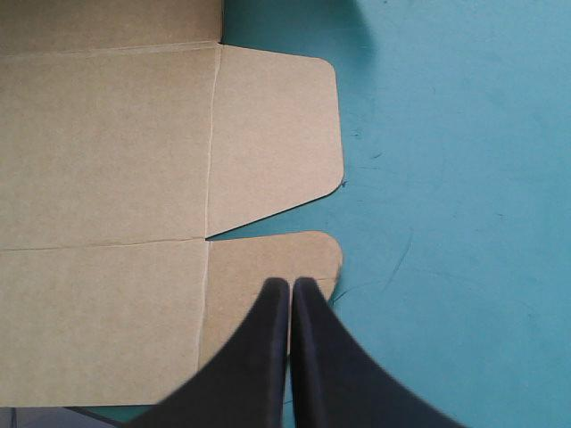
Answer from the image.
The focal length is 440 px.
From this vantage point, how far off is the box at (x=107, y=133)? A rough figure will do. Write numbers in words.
three hundred forty-two millimetres
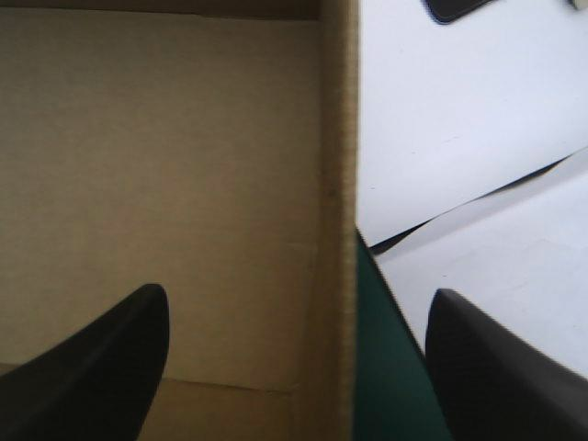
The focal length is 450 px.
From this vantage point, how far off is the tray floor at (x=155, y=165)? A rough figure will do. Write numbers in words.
two hundred thirty-three millimetres
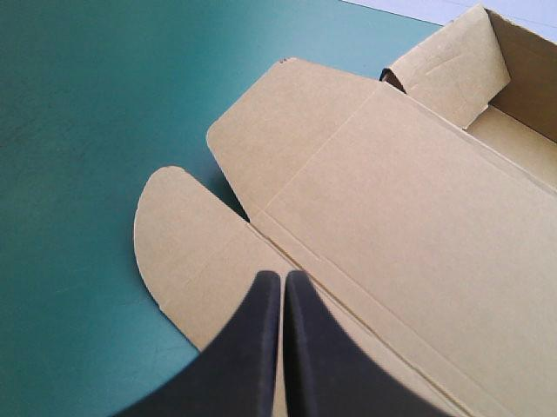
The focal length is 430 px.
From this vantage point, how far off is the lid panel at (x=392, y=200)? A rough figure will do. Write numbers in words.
three hundred fifty-eight millimetres
